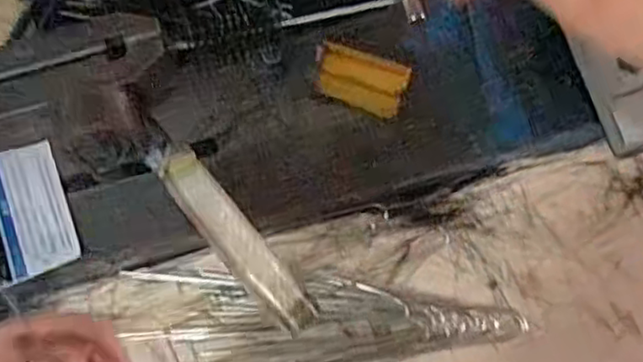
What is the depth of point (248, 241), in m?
0.272
